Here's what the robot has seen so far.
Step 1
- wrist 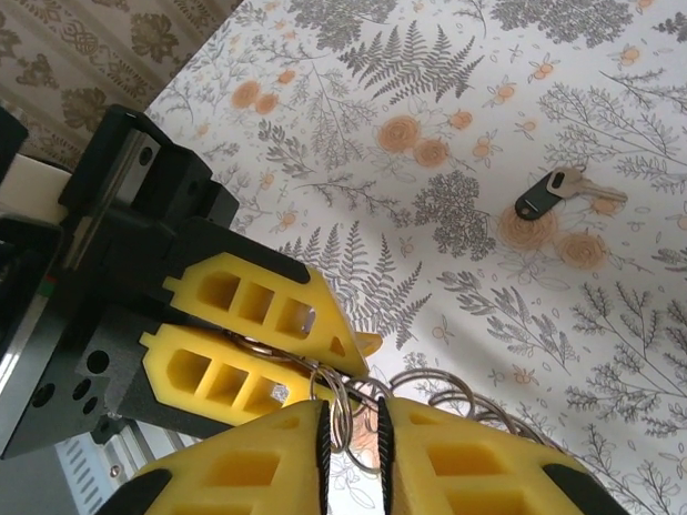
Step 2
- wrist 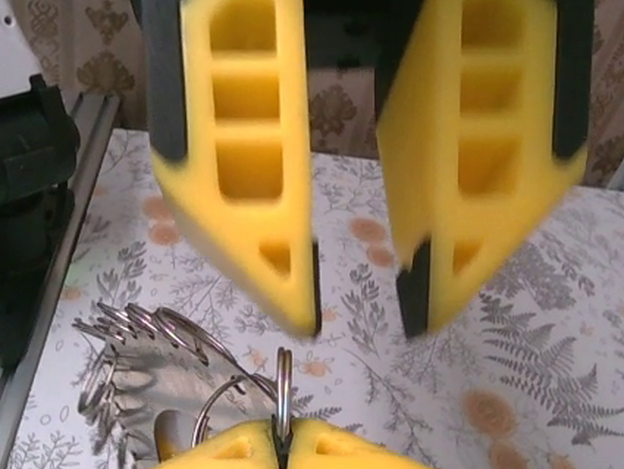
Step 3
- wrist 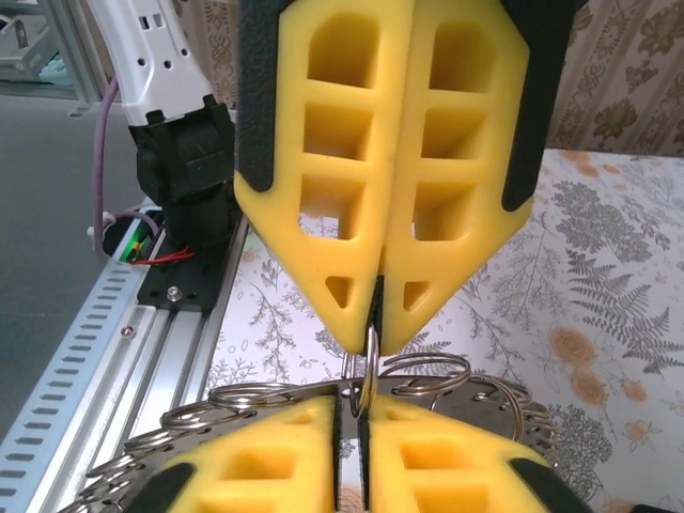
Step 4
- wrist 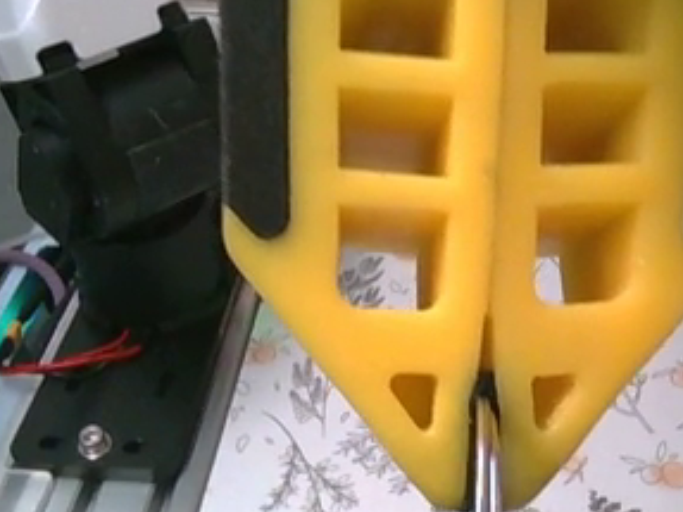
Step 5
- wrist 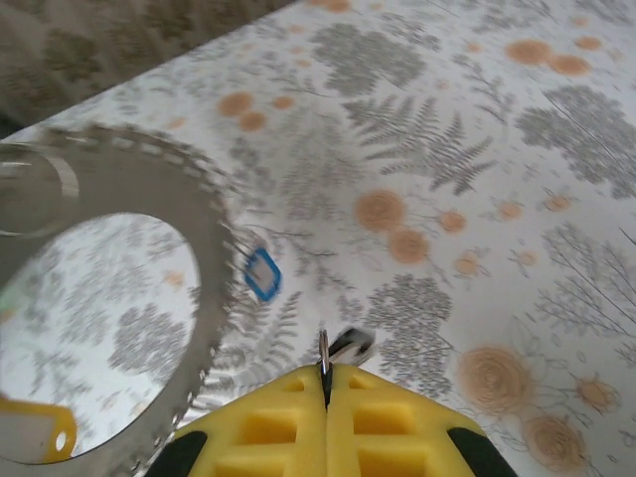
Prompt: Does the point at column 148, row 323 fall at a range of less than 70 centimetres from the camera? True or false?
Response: true

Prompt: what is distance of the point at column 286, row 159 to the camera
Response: about 36.3 centimetres

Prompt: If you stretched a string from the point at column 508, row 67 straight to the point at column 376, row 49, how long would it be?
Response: about 14.1 centimetres

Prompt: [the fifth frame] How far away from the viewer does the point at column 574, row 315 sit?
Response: about 24.3 centimetres

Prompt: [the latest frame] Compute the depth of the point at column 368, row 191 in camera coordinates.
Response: about 32.6 centimetres

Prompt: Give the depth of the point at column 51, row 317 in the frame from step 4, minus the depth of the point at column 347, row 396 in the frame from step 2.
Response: 6.8 centimetres

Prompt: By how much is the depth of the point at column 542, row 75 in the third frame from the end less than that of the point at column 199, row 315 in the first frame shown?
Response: 4.9 centimetres

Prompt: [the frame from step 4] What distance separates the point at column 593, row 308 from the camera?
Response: about 9.0 centimetres

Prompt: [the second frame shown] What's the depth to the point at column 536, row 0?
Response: about 9.7 centimetres

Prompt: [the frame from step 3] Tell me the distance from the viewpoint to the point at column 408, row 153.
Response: about 7.0 centimetres

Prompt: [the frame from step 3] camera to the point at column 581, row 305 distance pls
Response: about 41.6 centimetres

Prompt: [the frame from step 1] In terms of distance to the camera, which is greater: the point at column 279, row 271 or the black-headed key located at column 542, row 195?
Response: the black-headed key located at column 542, row 195

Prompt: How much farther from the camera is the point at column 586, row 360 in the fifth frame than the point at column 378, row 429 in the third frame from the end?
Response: 15.6 centimetres

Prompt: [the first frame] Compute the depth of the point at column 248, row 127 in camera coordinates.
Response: about 49.0 centimetres

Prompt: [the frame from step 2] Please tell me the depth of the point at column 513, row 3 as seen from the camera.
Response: about 9.7 centimetres

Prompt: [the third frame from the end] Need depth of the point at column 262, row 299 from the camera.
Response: about 39.9 centimetres

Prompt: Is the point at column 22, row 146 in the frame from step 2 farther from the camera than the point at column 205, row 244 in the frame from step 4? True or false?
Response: false

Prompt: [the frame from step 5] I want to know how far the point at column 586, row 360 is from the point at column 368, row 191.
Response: about 19.0 centimetres

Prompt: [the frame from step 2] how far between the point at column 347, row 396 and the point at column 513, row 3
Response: about 35.1 centimetres

